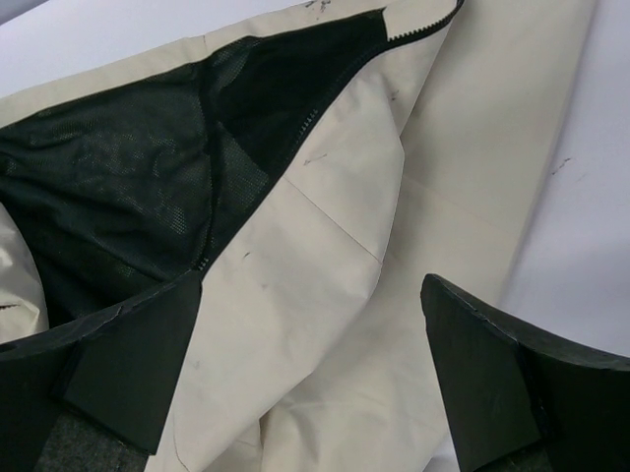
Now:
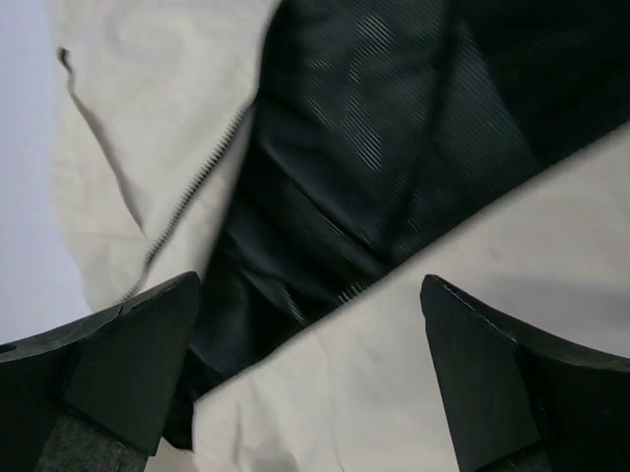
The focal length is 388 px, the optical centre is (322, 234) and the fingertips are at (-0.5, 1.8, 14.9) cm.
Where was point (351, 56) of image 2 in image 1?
[152, 160]
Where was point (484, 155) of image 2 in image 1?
[253, 202]
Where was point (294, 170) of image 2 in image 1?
[115, 249]
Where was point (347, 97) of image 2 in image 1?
[154, 189]
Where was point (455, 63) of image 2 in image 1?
[220, 148]
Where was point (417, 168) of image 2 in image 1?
[210, 224]
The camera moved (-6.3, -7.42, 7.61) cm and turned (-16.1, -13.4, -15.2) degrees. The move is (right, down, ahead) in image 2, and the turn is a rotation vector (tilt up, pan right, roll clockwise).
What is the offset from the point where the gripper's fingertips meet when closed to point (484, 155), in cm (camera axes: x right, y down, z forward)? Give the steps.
Match in image 1: (253, 202)
Lens distortion: small
Without the rotation = (253, 202) rotated by (16.1, 13.4, 15.2) degrees = (369, 82)
Parallax in x = 369 - 484 = -115 px
Pixels from centre = 369 - 322 = 47 px
Depth = (focal length · move right - pixels from centre · move ahead) / parallax = (388 · (-6.3) - 47 · 7.61) / (-115) = (-2444.4 - 357.67) / (-115) = -2802.07 / (-115) = 24.4 cm
Right of the camera = (x - centre x) · depth / focal length = (484 - 322) · 24.4 / 388 = 10.2 cm
Down from the camera = (y - centre y) · depth / focal length = (155 - 234) · 24.4 / 388 = -5.0 cm
From the fingertips = (right, down, depth) - fingertips = (10.2, -5.0, 24.4) - (-0.5, 1.8, 14.9) = (10.7, -6.8, 9.5) cm
Between the fingers? no
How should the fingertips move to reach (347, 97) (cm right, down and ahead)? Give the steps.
Match in image 1: (154, 189)
Lens distortion: small
Without the rotation = (154, 189) rotated by (16.1, 13.4, 15.2) degrees = (275, 47)
Parallax in x = 275 - 347 = -72 px
Pixels from centre = 275 - 322 = -47 px
Depth = (focal length · move right - pixels from centre · move ahead) / parallax = (388 · (-6.3) - (-47) · 7.61) / (-72) = (-2444.4 - (-357.67)) / (-72) = -2086.73 / (-72) = 29.0 cm
Right of the camera = (x - centre x) · depth / focal length = (347 - 322) · 29.0 / 388 = 1.9 cm
Down from the camera = (y - centre y) · depth / focal length = (97 - 234) · 29.0 / 388 = -10.2 cm
From the fingertips = (right, down, depth) - fingertips = (1.9, -10.2, 29.0) - (-0.5, 1.8, 14.9) = (2.4, -12.0, 14.1) cm
Between the fingers? no
